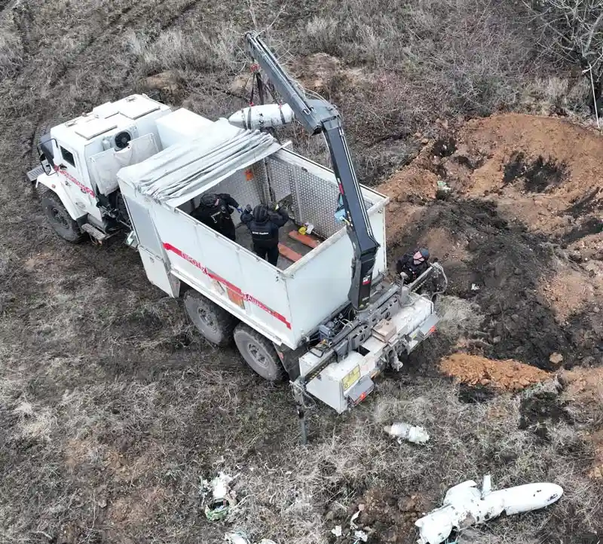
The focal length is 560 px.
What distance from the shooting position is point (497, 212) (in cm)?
984

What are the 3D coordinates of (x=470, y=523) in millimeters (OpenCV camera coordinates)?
(1730, 2571, 5707)

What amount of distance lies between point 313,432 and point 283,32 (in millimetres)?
12804

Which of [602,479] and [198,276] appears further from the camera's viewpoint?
[198,276]

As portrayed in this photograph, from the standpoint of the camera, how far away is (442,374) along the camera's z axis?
24.3ft

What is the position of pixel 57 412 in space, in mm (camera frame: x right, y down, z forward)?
(-3299, 1902, 7551)

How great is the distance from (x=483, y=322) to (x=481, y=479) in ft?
8.24

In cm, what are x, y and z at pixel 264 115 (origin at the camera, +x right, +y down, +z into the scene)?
(-63, -268, 958)

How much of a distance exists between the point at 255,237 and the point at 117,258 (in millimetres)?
4066

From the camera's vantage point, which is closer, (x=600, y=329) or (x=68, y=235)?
(x=600, y=329)

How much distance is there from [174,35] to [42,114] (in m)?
4.41

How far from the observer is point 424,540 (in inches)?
223

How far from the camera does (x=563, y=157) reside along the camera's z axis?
1066 centimetres

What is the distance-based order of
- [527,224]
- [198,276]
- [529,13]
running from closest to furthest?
1. [198,276]
2. [527,224]
3. [529,13]

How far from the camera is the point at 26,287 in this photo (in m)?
9.75

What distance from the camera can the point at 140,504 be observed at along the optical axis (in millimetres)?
6492

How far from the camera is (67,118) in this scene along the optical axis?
1421 cm

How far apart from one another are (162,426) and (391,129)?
7856 mm

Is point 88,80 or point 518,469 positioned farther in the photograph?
point 88,80

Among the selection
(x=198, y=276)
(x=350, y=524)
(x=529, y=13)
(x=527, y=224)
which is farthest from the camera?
(x=529, y=13)

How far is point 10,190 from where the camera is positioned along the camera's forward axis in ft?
40.1

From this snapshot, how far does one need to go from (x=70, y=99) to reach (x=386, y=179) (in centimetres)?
905

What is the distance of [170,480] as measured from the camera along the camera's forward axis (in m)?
6.67
